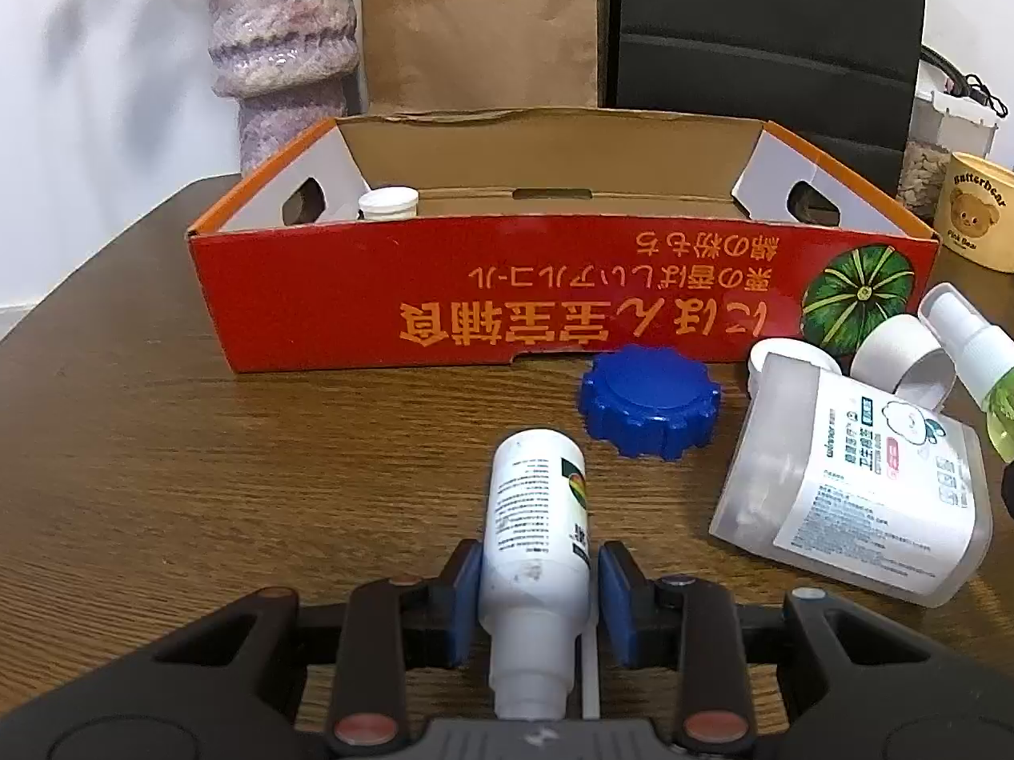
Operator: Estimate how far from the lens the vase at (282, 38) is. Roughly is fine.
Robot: Close to 15 in.
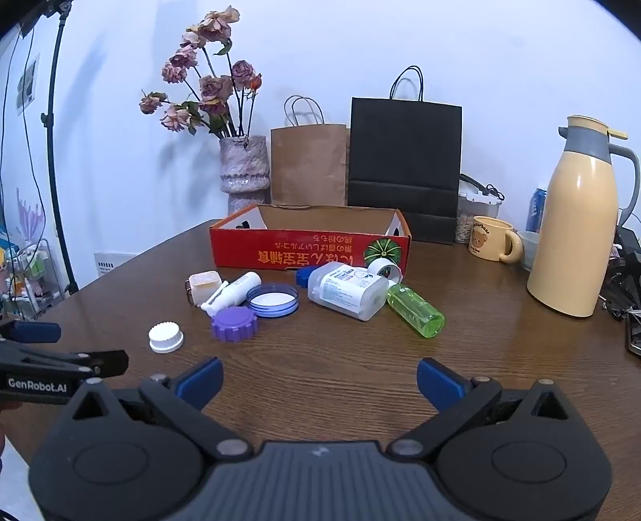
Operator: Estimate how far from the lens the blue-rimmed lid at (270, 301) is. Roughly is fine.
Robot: Close to 15 in.
